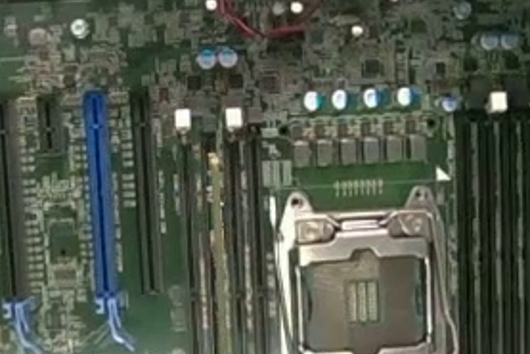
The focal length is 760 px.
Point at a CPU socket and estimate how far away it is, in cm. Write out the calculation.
Pixel: (366, 312)
Opposite edges: (282, 297), (448, 287)
Apparent size = sqrt((448 - 282)**2 + (297 - 287)**2) = 166 px
True size ~ 7.6 cm
Distance = focal length * true size / apparent size = 760 * 7.6 / 166 = 34.8 cm
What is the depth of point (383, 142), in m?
0.340
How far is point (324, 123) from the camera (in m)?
0.340
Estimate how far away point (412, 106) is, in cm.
34.0
